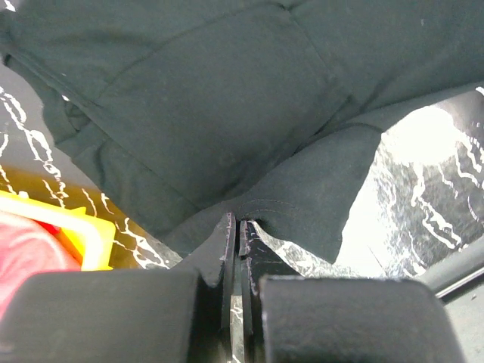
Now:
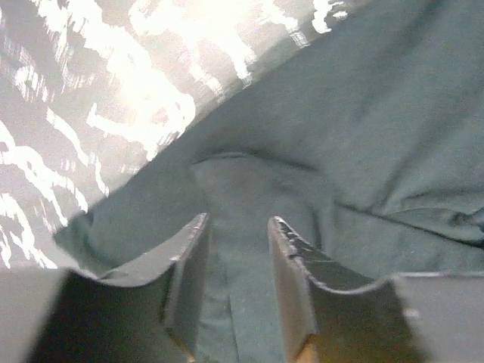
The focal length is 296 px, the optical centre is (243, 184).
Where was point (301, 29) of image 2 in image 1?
out of view
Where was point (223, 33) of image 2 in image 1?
out of view
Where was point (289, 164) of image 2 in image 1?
out of view
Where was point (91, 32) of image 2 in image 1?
out of view
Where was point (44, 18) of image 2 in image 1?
out of view
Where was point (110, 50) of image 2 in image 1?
out of view
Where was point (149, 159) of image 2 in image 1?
out of view
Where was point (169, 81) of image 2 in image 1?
out of view
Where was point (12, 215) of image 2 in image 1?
out of view
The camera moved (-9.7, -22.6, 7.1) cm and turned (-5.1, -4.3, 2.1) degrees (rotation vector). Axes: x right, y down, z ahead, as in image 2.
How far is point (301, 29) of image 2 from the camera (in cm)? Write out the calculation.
In image 1: out of view, so can't triangulate
Depth ~ 20.4 cm
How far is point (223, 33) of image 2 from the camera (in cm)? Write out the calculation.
In image 1: out of view, so can't triangulate
Depth ~ 21.2 cm
